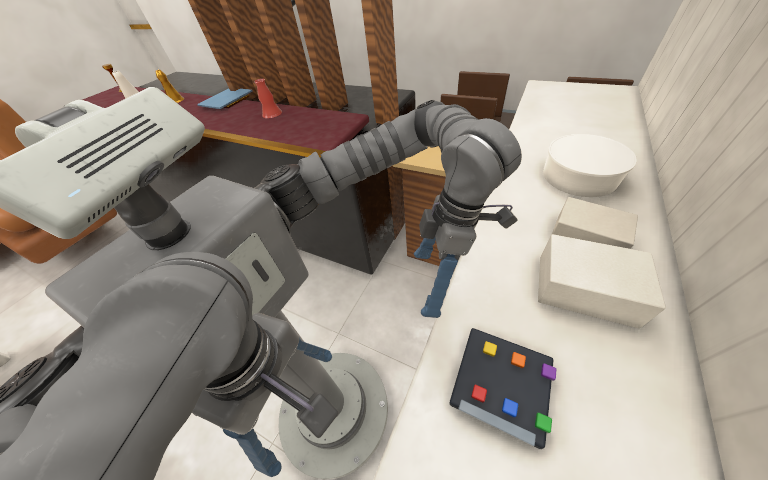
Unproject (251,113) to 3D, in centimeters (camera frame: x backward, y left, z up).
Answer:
(-160.5, 75.4, 72.0)

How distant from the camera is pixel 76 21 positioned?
318.8cm

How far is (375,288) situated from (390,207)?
1.827 feet

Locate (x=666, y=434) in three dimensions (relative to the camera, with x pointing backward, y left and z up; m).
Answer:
(-0.530, -0.530, -0.365)

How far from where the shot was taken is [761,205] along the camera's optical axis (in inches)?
22.00

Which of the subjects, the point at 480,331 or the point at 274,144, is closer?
the point at 480,331

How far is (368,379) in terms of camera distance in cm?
147.0

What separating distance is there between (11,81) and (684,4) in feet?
17.829

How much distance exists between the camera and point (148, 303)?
0.167 m

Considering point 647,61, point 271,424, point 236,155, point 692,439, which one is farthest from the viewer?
point 647,61

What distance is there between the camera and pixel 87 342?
163 mm

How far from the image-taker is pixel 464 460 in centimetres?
53.3

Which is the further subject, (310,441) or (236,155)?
(236,155)

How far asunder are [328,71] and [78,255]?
8.827ft

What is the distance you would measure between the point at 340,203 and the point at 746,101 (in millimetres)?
1412

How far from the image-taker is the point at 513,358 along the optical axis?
0.612m

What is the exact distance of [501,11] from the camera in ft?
6.401

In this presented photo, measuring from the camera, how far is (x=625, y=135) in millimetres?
1208

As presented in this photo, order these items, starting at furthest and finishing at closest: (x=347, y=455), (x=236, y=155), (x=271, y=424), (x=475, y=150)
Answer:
(x=236, y=155) → (x=271, y=424) → (x=347, y=455) → (x=475, y=150)

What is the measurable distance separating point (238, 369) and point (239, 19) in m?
1.903

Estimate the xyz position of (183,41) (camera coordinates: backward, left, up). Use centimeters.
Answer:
(-268.8, 191.0, 189.1)

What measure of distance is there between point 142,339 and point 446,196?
0.349 meters

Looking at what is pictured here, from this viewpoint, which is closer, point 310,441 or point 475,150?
point 475,150
